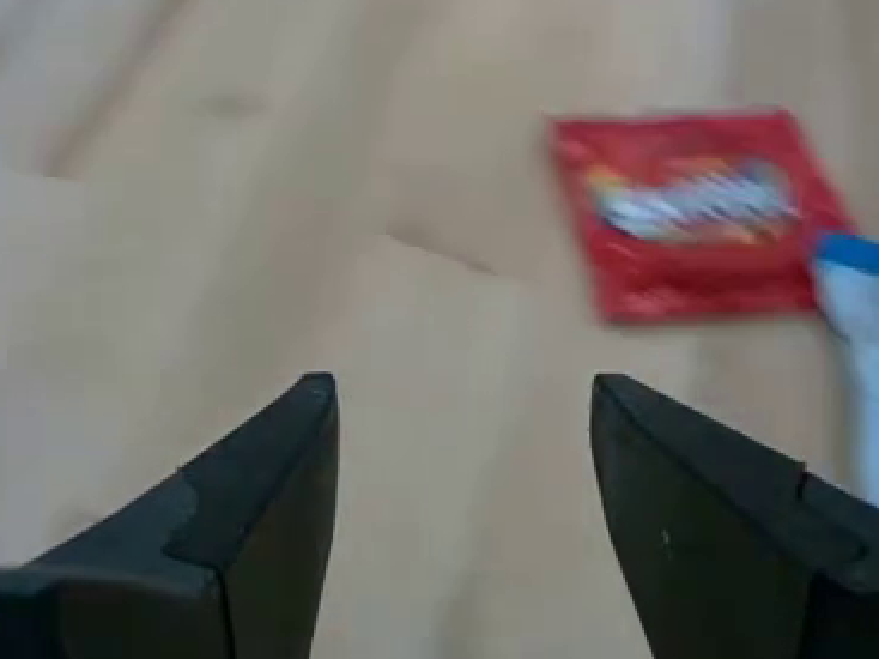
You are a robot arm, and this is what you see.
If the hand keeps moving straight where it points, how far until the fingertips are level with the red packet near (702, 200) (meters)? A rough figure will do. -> 0.12 m
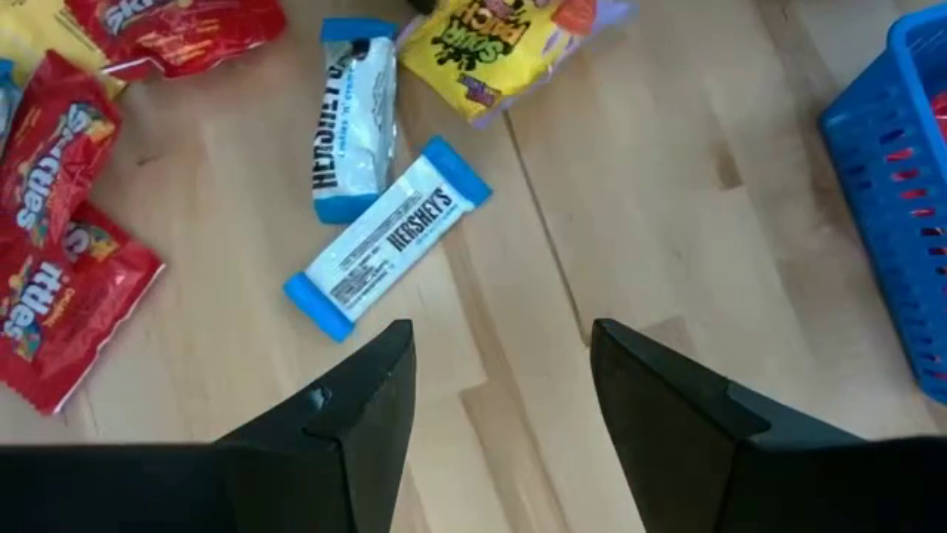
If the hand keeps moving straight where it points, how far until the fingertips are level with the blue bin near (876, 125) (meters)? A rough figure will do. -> 0.08 m
